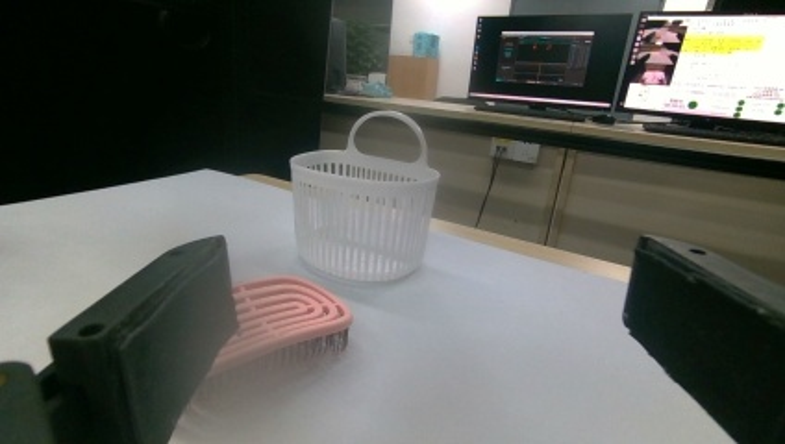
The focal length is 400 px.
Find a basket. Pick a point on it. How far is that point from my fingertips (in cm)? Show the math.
Where the fingertips would meet: pixel (423, 245), depth ≈ 11.2 cm
Basket: pixel (363, 195), depth ≈ 32.0 cm
Ahead = object depth - fingertip depth = 32.0 - 11.2 = 20.8 cm
Right of the fingertips ≈ -3.1 cm
Down from the fingertips ≈ -2.7 cm
Total distance = √(ahead² + right² + down²) = √(20.8² + (-3.1)² + (-2.7)²) = 21.2 cm
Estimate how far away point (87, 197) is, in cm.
51.2
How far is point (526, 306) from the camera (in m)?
0.332
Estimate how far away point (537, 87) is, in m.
1.701
